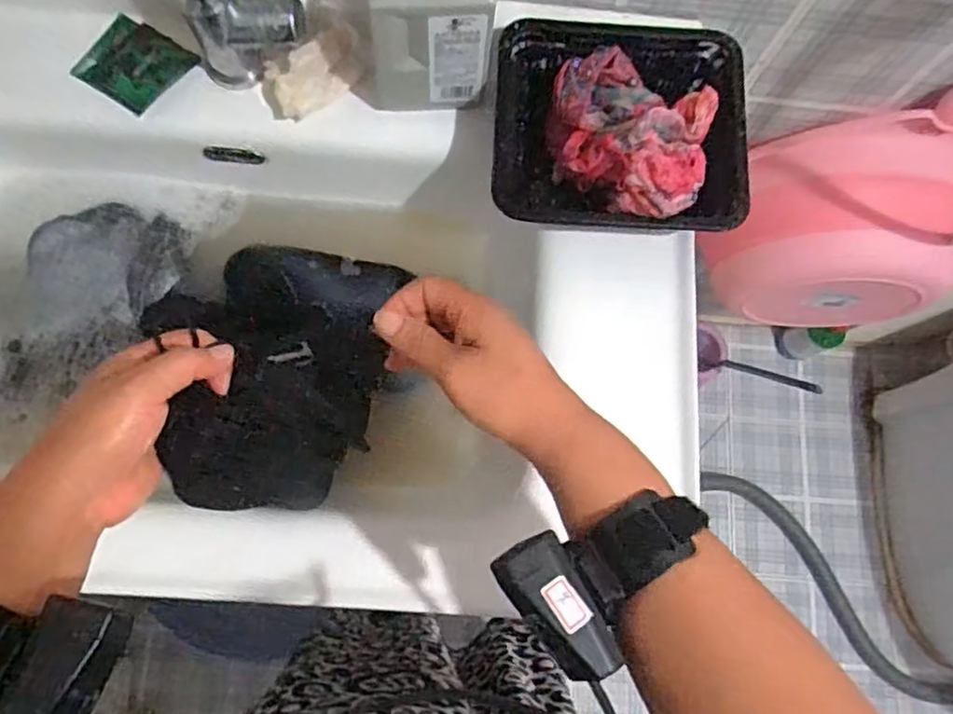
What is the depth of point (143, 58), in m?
0.539
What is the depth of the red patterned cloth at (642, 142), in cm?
49.9
